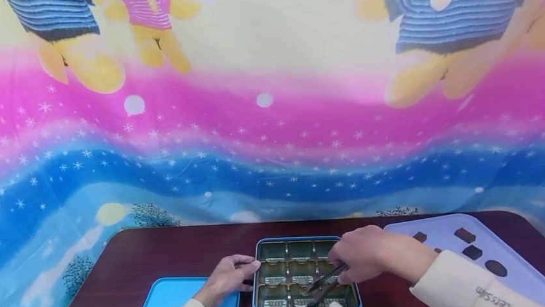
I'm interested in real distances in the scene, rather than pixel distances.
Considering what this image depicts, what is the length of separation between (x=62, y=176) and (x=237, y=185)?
36.9 cm

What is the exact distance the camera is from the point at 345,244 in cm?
43.2

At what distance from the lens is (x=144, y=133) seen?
589 millimetres

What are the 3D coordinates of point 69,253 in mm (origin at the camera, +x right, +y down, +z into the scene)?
(-422, 230, 592)

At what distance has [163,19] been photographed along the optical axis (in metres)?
0.47

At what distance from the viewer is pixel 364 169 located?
2.008 feet

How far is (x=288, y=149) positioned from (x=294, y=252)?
0.809 ft

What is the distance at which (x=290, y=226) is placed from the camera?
78.6 cm

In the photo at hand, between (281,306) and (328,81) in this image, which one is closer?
(328,81)

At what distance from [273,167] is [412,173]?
1.026ft

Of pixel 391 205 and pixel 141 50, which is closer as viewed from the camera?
pixel 141 50

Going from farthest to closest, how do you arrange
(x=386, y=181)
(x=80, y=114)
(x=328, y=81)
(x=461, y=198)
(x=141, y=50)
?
(x=461, y=198), (x=386, y=181), (x=80, y=114), (x=141, y=50), (x=328, y=81)

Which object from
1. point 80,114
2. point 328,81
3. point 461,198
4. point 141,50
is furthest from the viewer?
point 461,198

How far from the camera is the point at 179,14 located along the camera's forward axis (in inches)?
17.86

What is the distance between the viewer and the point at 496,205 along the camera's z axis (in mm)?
745

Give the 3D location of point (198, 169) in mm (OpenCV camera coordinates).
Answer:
(-166, 41, 672)

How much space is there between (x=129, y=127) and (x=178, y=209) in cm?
25.6

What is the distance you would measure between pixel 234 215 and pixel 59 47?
50.6 cm

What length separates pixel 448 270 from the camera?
322mm

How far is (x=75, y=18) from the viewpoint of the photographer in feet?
1.55

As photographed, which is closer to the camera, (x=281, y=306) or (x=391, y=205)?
(x=281, y=306)

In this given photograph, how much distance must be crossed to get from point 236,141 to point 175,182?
0.18m

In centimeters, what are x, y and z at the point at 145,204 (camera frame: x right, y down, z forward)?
(-32.2, 14.3, 74.4)
